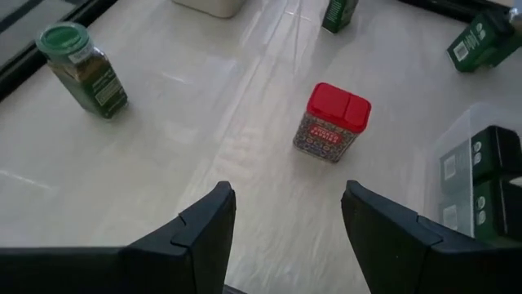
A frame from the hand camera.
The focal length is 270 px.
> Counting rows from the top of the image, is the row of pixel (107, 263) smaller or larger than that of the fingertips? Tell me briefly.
The row number is larger for pixel (107, 263).
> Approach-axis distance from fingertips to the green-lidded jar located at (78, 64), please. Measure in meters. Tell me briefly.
About 0.19 m.
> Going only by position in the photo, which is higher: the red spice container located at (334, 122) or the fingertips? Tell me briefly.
The red spice container located at (334, 122) is higher in the photo.
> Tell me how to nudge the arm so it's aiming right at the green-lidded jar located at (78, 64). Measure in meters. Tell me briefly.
Move the gripper 0.20 m left and 0.05 m up.
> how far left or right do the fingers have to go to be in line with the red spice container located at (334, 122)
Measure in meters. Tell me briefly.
Looks like 0.07 m right.
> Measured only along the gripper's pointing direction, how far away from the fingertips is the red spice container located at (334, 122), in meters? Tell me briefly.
Something like 0.18 m.
